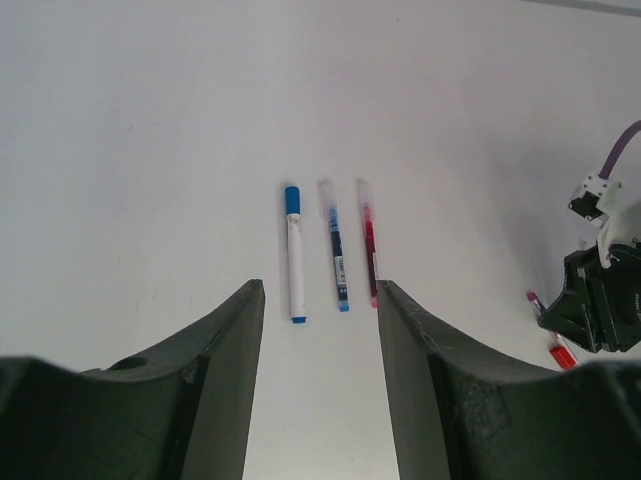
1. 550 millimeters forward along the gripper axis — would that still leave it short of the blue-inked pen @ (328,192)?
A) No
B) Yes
A
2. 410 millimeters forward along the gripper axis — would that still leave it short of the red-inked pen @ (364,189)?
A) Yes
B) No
B
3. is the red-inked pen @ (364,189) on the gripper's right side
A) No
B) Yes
B
